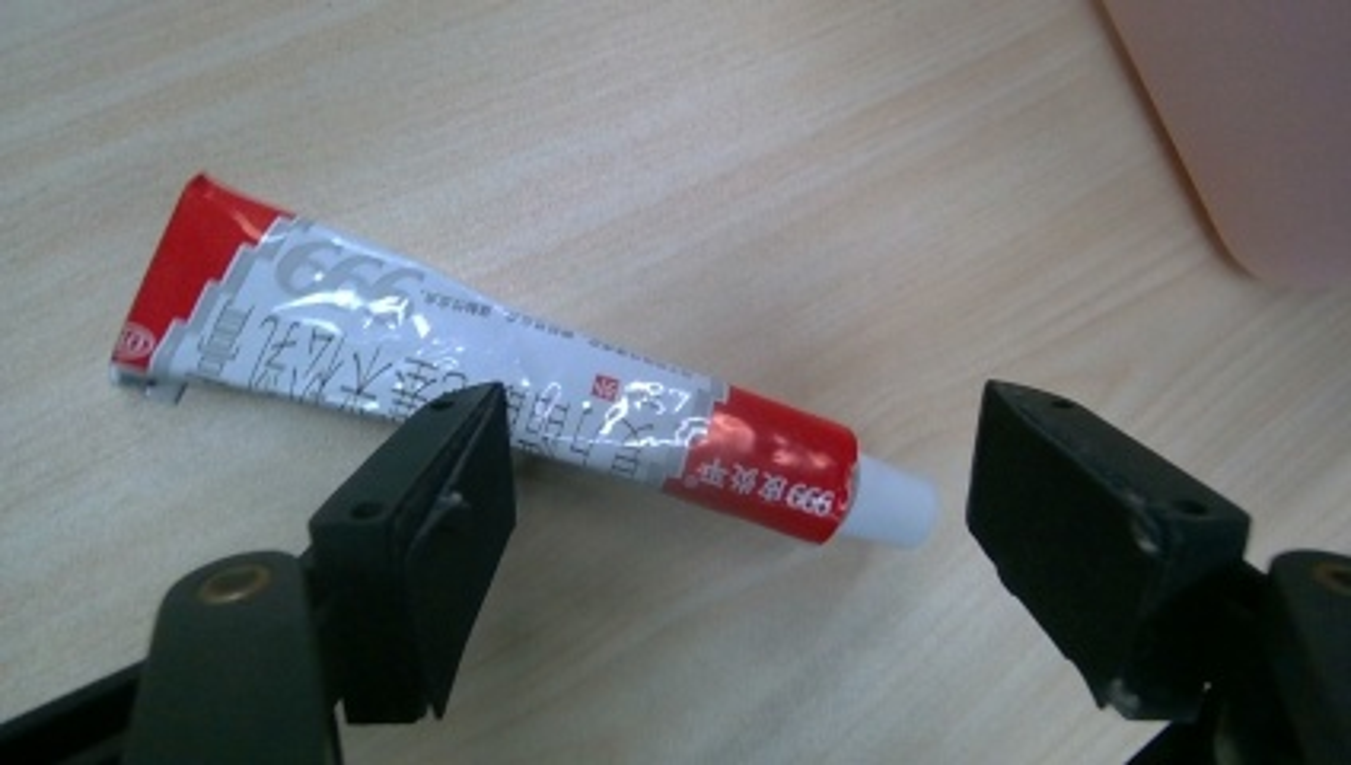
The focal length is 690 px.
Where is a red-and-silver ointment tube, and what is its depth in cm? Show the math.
Position in the image: (288, 310)
Opposite edges: (147, 273), (824, 538)
Span in pixels = √((824 - 147)² + (538 - 273)²) = 727 px
Physical span ≈ 11.2 cm
Depth = focal length × physical span / span in pixels = 690 × 11.2 / 727 = 10.6 cm
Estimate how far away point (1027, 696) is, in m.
0.144
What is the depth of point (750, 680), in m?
0.129
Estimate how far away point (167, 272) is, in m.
0.102
